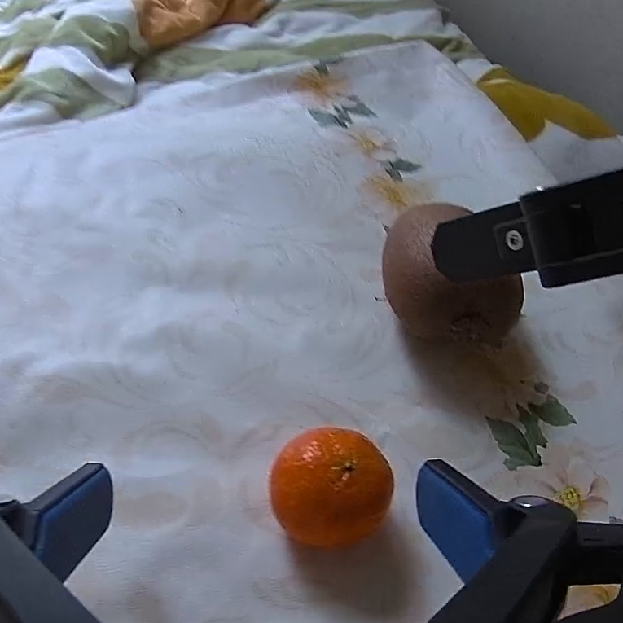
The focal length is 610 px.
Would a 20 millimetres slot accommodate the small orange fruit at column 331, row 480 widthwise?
No.

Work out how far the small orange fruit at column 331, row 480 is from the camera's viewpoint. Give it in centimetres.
Roughly 15.5 centimetres from the viewpoint.

